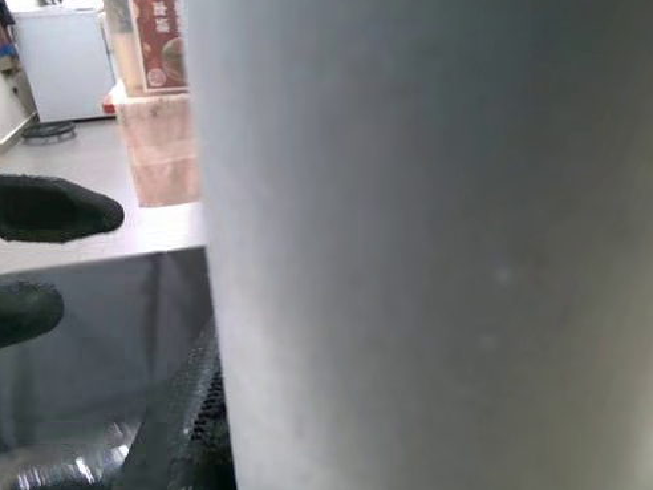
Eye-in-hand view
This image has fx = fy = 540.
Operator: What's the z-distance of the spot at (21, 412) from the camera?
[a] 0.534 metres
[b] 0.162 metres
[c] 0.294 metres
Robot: c
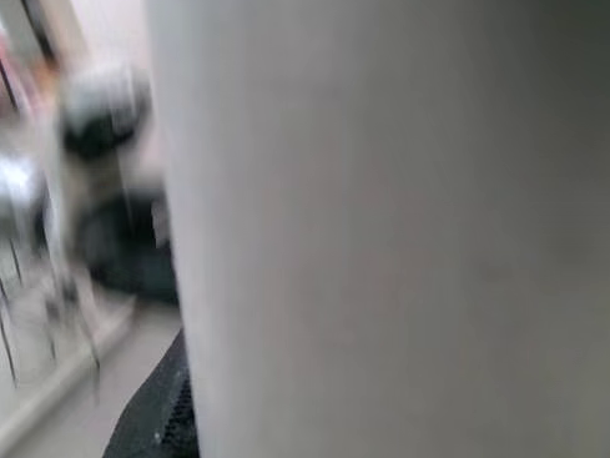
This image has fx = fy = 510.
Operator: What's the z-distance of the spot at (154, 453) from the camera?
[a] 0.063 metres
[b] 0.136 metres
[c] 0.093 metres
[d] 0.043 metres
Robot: a
